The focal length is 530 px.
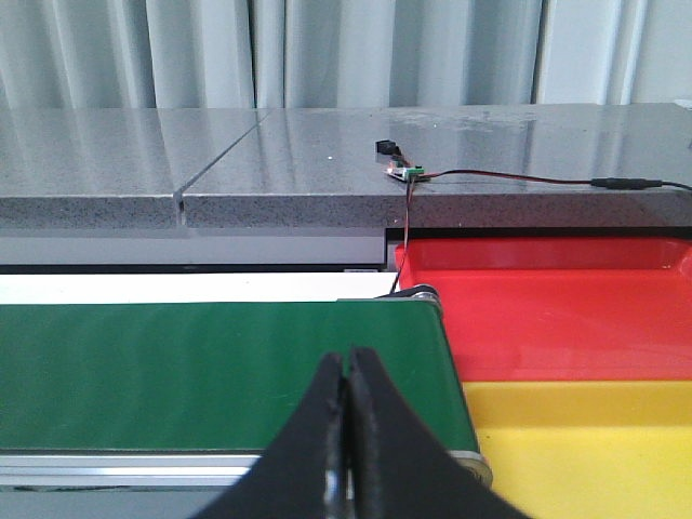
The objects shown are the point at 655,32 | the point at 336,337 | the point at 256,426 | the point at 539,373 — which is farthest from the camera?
the point at 655,32

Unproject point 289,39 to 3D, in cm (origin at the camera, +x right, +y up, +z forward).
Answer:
(-11.1, 43.1, 111.3)

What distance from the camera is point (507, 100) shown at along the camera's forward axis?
1.180m

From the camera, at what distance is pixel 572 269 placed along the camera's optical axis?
1.938ft

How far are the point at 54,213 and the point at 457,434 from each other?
49.9cm

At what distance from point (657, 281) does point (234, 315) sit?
452 millimetres

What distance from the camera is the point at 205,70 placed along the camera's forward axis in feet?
3.802

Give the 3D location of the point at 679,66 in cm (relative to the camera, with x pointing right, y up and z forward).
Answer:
(69.2, 37.0, 110.2)

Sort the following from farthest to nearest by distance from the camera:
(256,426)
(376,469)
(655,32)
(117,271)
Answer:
(655,32)
(117,271)
(256,426)
(376,469)

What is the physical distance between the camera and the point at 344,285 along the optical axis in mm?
582

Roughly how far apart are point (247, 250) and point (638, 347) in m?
0.400

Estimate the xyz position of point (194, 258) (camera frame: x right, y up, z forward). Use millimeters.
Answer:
(-172, -14, 615)

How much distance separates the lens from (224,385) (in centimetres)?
31.2

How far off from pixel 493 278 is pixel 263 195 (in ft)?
0.868

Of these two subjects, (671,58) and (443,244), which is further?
(671,58)

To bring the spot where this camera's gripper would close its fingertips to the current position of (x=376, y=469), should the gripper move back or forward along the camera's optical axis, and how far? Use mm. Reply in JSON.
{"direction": "back", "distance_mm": 46}

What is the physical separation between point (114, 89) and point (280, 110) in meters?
0.409

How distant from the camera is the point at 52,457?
26.7 cm

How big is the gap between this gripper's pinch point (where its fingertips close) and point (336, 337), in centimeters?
24.0

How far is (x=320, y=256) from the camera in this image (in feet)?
2.009

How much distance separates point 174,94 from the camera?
46.66 inches

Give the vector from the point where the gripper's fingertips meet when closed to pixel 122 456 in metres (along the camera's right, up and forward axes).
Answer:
(-0.112, -0.072, 0.149)

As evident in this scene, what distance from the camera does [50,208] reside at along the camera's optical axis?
1.895 ft

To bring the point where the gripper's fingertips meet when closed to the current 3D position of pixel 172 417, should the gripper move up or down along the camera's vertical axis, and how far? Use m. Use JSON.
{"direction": "down", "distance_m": 0.060}

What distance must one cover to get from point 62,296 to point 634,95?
3.704 ft

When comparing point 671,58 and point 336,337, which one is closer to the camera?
point 336,337

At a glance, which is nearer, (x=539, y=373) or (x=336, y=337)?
(x=336, y=337)
